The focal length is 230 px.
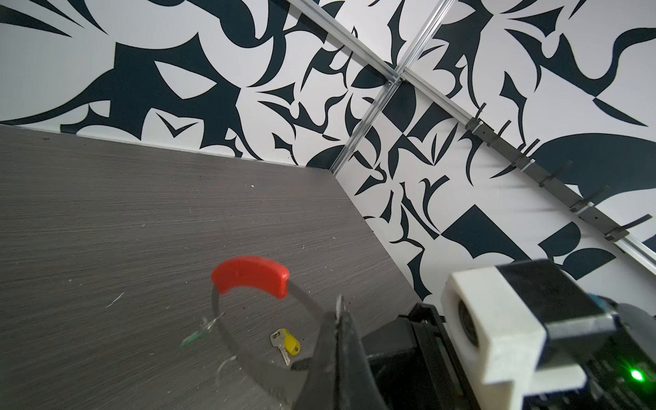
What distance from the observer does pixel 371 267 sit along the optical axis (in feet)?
2.22

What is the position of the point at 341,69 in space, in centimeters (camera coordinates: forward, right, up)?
(70.7, 1.6, 36.7)

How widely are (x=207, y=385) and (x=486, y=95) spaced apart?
0.87 metres

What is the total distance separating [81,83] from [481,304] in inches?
26.12

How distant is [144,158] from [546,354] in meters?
0.65

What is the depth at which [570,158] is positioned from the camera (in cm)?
54.8

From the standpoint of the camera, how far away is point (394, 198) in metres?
0.85

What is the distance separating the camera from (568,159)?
0.55 meters

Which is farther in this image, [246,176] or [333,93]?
[333,93]

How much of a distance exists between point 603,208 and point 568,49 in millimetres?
365

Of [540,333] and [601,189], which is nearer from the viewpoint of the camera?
[540,333]

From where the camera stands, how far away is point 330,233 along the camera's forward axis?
2.231 feet

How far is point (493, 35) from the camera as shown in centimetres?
65.5

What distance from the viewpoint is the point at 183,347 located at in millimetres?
316

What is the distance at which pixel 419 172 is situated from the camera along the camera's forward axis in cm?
78.9

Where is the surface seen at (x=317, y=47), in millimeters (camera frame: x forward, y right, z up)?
(619, -52, 375)

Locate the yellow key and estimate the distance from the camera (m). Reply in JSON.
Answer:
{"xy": [289, 345], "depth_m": 0.392}
